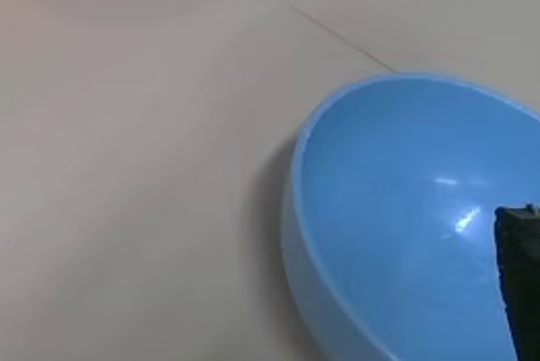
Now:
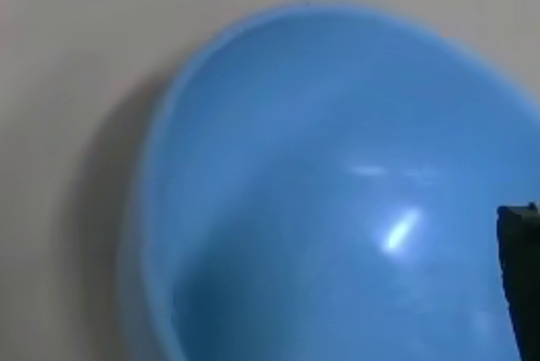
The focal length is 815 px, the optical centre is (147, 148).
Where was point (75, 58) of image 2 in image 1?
[241, 125]
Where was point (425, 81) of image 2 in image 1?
[486, 125]
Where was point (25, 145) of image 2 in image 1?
[212, 178]
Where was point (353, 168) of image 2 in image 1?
[439, 189]
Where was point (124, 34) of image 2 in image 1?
[273, 109]
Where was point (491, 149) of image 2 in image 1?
out of view
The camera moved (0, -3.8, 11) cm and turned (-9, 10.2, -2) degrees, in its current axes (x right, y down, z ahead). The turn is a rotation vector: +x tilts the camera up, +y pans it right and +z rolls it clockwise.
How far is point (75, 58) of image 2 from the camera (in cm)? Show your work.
Match in image 1: (241, 125)
Lens distortion: small
Corrected for the turn = (241, 125) rotated by (9, -10.2, 2) degrees = (99, -4)
Disparity in y = -4 − 58 = -62 px
Pixels from centre = -4 − 148 = -152 px
Depth = (focal length × move down − pixels from centre × move ahead) ÷ disparity = (815 × (-3.8) − (-152) × 11) ÷ (-62) = (-3097 − (-1672)) ÷ (-62) = -1425 ÷ (-62) = 23.0 cm
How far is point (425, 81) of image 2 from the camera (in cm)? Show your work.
Match in image 1: (486, 125)
Lens distortion: small
Corrected for the turn = (486, 125) rotated by (9, -10.2, 2) degrees = (332, 9)
Disparity in x = 332 − 425 = -93 px
Pixels from centre = 332 − 147 = 185 px
Depth = (focal length × move right − pixels from centre × move ahead) ÷ disparity = (815 × 0 − 185 × 11) ÷ (-93) = (0 − 2035) ÷ (-93) = -2035 ÷ (-93) = 21.9 cm
